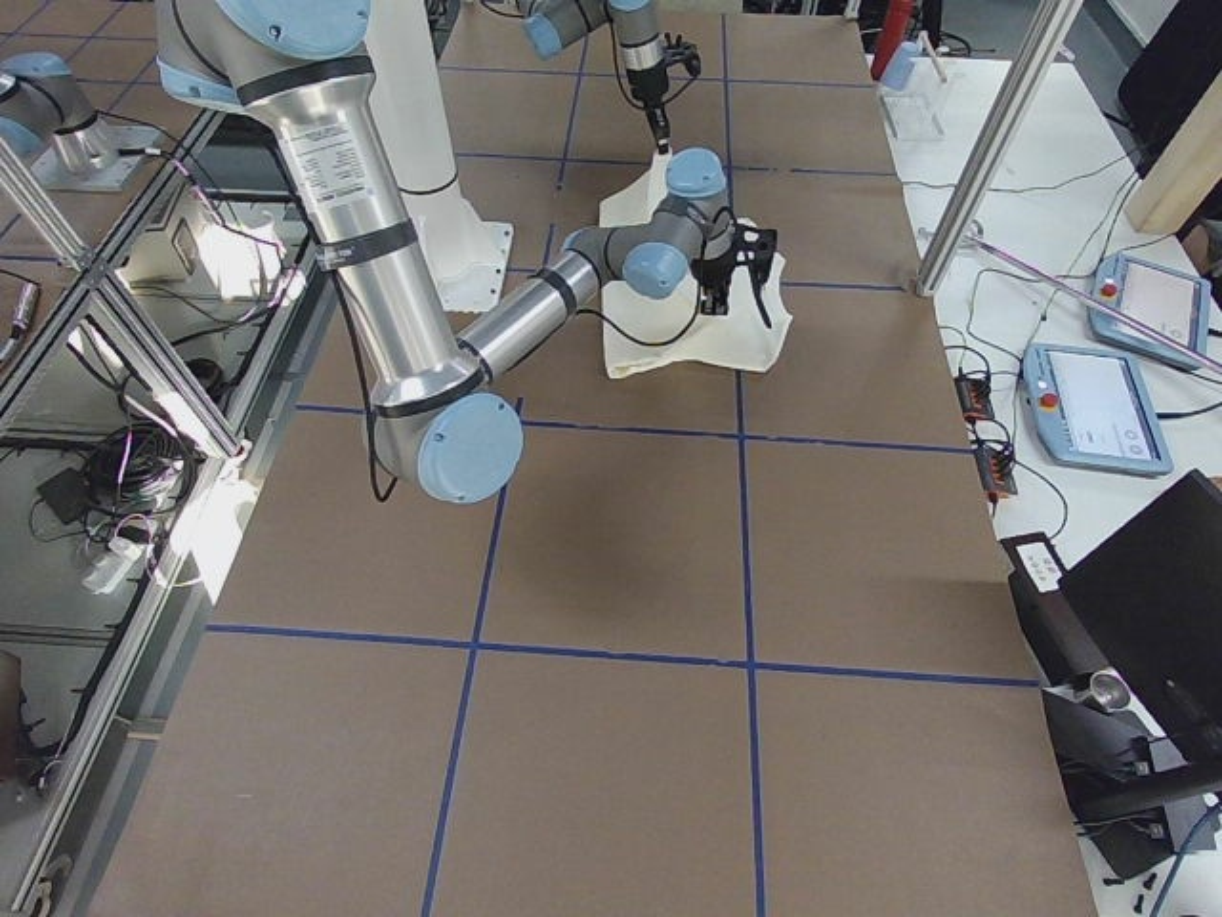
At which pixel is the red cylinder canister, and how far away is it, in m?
(894, 27), 2.009 m
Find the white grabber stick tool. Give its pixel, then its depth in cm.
(976, 232), 167.7 cm
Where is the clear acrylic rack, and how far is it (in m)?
(917, 111), 1.976 m
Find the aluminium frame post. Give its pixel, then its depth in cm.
(1047, 31), 101.5 cm
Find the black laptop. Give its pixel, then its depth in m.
(1146, 606), 0.880 m
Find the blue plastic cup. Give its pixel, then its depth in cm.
(896, 75), 197.5 cm
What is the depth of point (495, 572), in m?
1.08
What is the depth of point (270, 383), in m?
2.28
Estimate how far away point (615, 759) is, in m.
0.93
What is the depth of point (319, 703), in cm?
96.9
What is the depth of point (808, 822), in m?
0.89
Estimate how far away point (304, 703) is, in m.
0.97
